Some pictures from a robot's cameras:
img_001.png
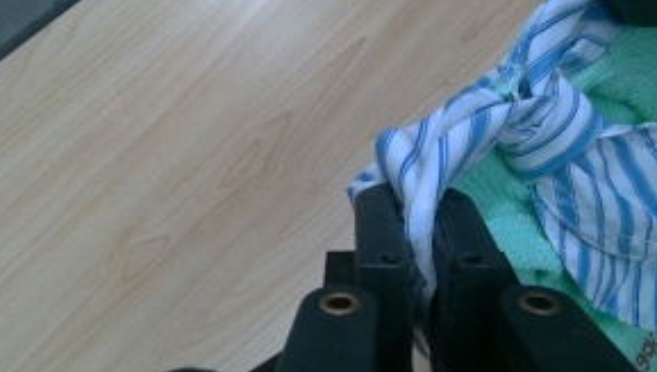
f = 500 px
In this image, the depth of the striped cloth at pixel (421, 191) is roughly 8.8 cm.
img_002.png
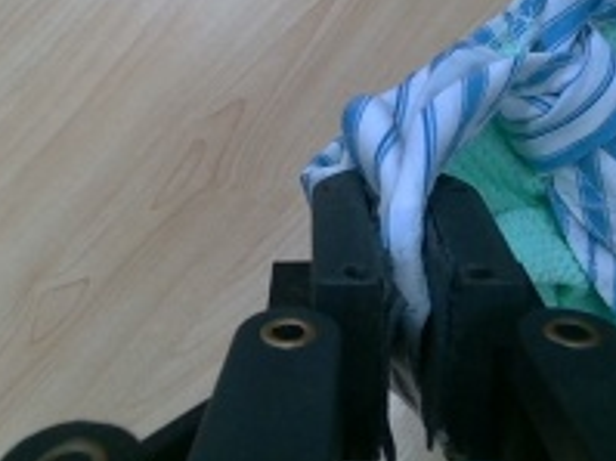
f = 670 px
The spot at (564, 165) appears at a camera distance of 10.7 cm.
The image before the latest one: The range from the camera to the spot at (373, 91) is 29.7 cm.
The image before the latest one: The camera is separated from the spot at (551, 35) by 10.3 cm.
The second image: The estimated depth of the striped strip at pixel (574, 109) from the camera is 9.7 cm.
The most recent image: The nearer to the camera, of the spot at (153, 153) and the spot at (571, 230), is the spot at (571, 230).
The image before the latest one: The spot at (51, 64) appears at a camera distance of 33.3 cm.
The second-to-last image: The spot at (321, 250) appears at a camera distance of 25.5 cm.
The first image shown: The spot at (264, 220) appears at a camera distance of 26.7 cm.
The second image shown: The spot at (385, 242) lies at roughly 9.0 cm from the camera.
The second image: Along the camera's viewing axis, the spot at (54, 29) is 32.2 cm out.
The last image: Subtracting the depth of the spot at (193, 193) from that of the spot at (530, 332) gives -20.7 cm.
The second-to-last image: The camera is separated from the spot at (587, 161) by 10.4 cm.
